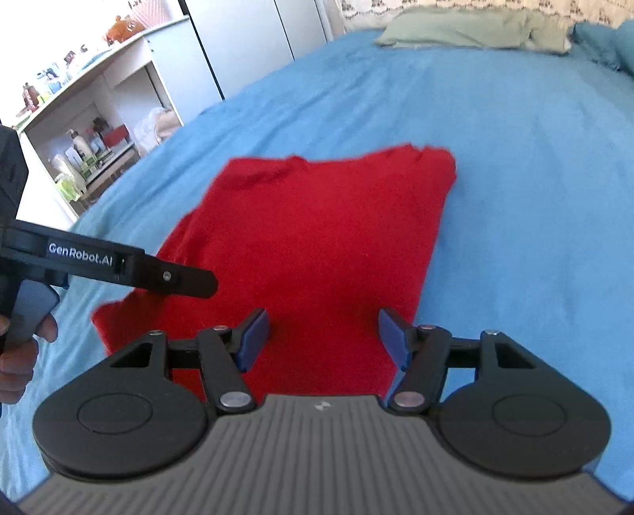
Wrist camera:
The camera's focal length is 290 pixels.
Q: Depth reading at the point at (259, 139) (centimetres)?
A: 40.8
Q: Give me the depth of the point at (103, 170). Report lengths in centimetres.
A: 80.2
Q: Need depth of the point at (389, 105) from the camera. Report lengths in centimetres.
A: 42.1
Q: Verify: the point at (347, 124) has smaller depth from the camera than the point at (509, 286).
A: No.
Q: From the camera, how far is the point at (531, 122) (centimetres)?
A: 30.5
